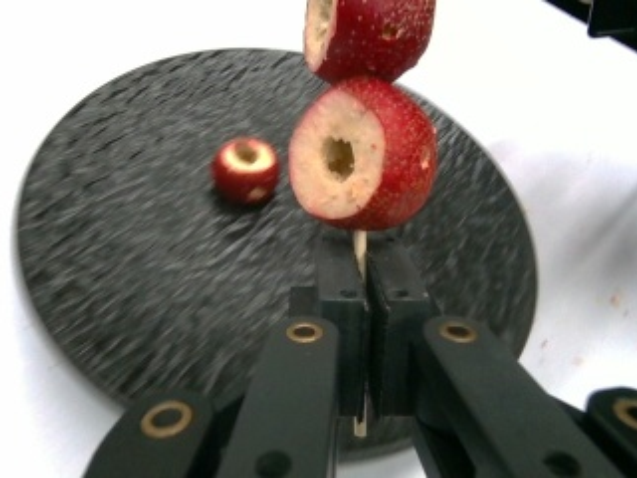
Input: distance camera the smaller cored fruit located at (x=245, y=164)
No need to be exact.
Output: 18 cm
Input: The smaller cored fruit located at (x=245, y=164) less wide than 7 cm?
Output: yes
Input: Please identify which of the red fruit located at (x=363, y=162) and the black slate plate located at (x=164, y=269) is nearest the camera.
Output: the red fruit
